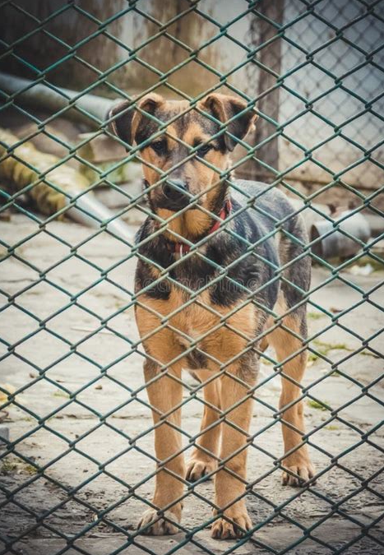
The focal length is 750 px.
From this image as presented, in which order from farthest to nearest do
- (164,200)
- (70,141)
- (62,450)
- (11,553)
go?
(70,141) > (62,450) > (164,200) > (11,553)

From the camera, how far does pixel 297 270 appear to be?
397 cm

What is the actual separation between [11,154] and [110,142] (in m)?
7.60

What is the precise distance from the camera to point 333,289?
6743mm

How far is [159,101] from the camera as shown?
3.33m

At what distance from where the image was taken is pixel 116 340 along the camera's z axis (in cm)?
552

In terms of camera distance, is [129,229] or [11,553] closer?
[11,553]

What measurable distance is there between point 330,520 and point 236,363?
0.73 meters

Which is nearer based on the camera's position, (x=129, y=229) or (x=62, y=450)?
(x=62, y=450)

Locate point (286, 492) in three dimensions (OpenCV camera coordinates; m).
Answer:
(0.44, 1.00, 3.47)

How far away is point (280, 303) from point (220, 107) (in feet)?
4.15

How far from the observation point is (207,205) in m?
3.43

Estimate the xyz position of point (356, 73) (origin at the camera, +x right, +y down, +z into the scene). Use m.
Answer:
(1.93, -2.39, 8.76)

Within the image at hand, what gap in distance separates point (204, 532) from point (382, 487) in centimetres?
92

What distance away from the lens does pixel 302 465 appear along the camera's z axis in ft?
12.0

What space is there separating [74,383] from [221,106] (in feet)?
7.27

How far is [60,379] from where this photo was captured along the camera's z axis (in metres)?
4.73

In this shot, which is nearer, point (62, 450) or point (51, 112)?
point (62, 450)

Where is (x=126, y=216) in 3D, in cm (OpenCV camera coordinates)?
(-80, -74, 909)

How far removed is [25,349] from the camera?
5147mm

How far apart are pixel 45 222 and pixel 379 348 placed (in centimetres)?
393

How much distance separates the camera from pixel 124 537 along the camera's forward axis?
2.82 meters

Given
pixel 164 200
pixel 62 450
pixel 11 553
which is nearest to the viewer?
pixel 11 553
